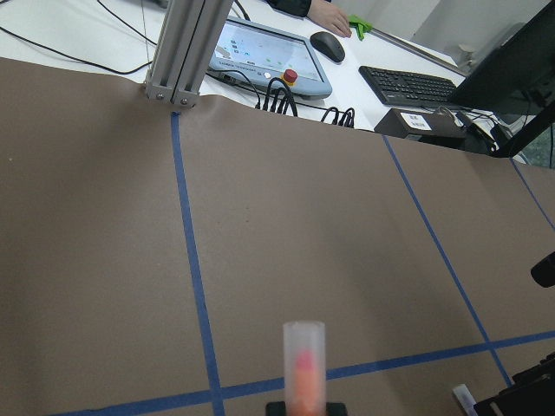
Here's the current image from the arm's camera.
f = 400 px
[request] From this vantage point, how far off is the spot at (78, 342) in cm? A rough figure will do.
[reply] 33
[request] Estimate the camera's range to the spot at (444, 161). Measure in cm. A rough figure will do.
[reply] 79
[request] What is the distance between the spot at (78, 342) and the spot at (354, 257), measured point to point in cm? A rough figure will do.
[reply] 33
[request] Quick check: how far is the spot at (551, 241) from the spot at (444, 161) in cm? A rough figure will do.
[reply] 27
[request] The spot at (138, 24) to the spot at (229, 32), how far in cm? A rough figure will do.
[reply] 19
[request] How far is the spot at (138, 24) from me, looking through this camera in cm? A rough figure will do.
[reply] 80
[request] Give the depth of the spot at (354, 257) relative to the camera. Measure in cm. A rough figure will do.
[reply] 53
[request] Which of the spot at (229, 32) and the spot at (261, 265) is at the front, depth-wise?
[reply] spot at (261, 265)
